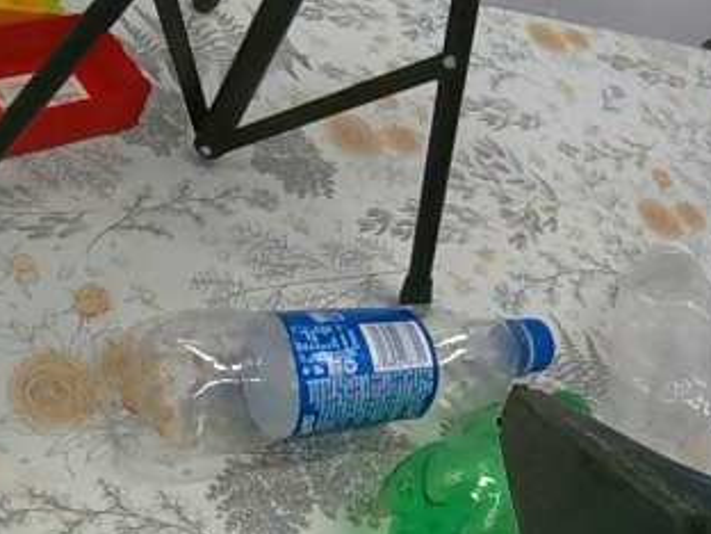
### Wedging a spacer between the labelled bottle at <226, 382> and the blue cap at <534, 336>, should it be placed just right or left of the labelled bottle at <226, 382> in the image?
Right

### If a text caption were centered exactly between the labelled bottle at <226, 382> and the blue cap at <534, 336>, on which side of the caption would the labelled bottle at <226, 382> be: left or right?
Left

